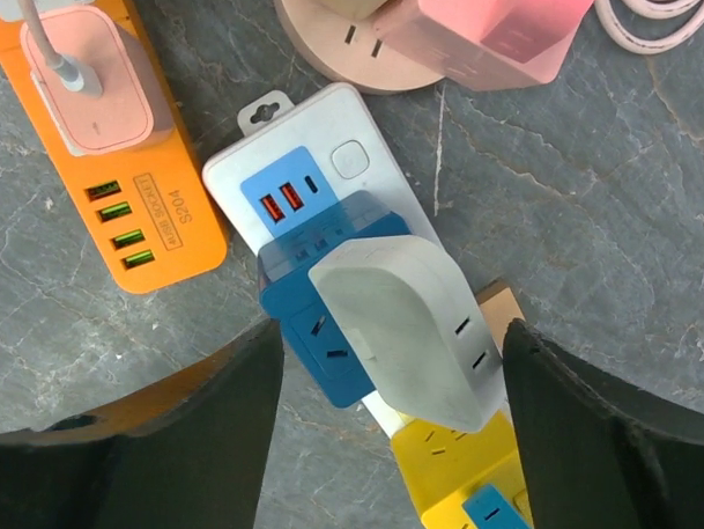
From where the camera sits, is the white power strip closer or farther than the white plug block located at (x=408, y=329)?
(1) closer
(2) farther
2
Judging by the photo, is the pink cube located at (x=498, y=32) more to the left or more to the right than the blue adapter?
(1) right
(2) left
1
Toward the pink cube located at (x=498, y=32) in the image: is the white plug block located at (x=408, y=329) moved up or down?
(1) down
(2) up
2
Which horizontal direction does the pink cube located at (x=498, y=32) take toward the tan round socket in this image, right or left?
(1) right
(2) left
2
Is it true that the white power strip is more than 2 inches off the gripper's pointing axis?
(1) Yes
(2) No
2
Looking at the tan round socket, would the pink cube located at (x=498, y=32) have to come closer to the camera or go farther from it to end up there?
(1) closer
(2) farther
2
